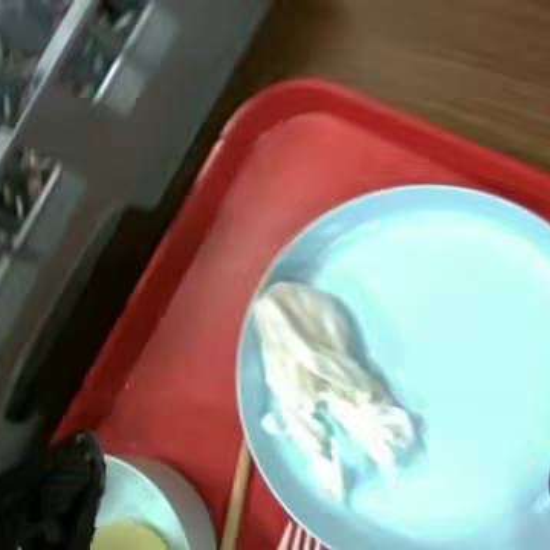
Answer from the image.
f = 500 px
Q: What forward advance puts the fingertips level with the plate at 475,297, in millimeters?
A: 149 mm
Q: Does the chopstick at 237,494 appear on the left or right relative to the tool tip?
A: left
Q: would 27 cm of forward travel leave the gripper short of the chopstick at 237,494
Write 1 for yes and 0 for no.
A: 0
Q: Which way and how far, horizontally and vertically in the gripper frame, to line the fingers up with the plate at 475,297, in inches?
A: right 2.9 in, down 1.7 in
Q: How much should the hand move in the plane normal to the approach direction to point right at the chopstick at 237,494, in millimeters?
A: left 49 mm, down 146 mm
